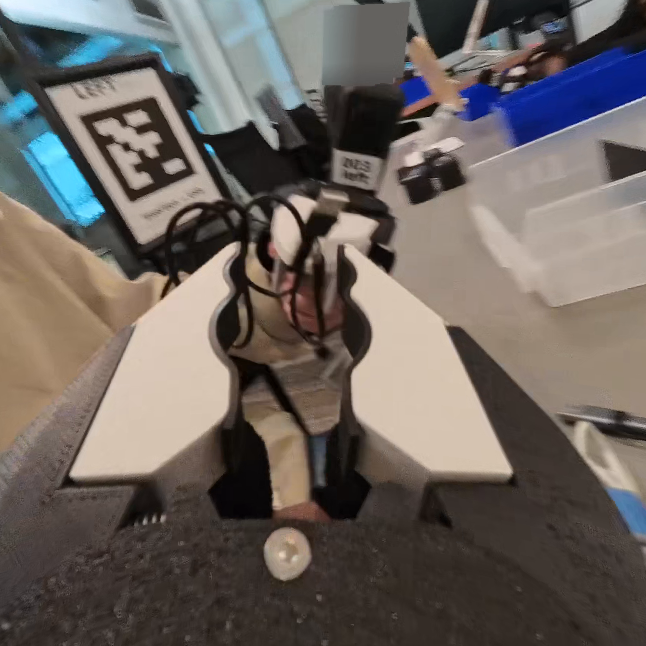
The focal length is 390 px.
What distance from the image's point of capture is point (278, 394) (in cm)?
45.5

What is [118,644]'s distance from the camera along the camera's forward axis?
0.145 ft

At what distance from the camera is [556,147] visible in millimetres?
465

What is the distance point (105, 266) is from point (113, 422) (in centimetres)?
43.9

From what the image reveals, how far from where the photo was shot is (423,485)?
0.220 ft

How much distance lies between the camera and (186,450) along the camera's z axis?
0.219ft

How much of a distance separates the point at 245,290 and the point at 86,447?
0.280 metres

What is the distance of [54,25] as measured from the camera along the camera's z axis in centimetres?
267.3

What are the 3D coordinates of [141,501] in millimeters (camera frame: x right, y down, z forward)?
(-29, 28, 62)

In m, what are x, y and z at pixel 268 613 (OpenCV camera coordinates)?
(-0.007, 0.033, 0.048)

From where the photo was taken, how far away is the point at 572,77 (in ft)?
2.943

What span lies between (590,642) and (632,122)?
57.0 centimetres

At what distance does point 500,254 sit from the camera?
409 mm

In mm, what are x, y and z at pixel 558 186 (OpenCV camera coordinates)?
(285, -170, 484)

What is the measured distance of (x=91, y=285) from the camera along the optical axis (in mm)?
407

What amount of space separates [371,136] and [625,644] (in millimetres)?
292
